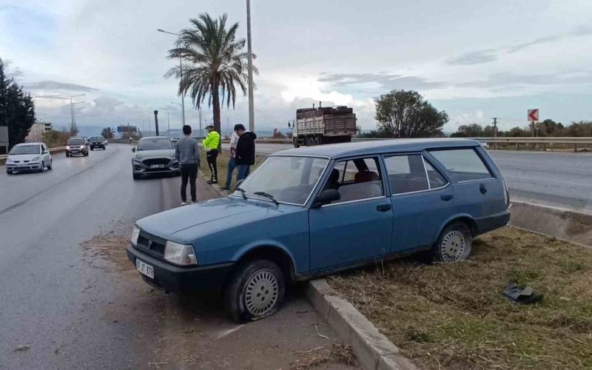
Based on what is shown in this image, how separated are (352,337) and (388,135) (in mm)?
45997

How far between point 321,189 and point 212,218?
1.12 meters

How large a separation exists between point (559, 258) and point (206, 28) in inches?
1109

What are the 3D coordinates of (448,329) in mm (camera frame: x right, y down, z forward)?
(1185, 1127, 3926)

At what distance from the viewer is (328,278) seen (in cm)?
518

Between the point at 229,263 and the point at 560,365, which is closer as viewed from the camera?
the point at 560,365

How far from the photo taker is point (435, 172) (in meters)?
5.96

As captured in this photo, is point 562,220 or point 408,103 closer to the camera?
point 562,220

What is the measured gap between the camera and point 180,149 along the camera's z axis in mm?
11086

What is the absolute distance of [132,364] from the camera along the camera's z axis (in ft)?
12.7

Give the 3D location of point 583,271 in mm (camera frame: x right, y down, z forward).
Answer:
(3069, 920, 5379)

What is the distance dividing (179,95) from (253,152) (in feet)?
77.3

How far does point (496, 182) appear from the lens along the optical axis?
6434mm

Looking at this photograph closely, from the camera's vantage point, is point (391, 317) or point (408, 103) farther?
point (408, 103)

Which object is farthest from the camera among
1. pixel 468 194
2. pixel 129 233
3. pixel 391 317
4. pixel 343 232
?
pixel 129 233

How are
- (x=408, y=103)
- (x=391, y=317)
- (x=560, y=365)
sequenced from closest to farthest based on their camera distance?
(x=560, y=365)
(x=391, y=317)
(x=408, y=103)

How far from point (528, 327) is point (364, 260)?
5.67ft

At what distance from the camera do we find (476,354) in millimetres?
3471

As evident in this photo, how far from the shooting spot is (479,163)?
6469mm

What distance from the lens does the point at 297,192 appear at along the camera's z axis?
5234mm

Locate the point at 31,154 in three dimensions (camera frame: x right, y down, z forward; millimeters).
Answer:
(-13051, -1515, 24859)

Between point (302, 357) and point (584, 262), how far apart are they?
3652 millimetres

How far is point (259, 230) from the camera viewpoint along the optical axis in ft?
14.9
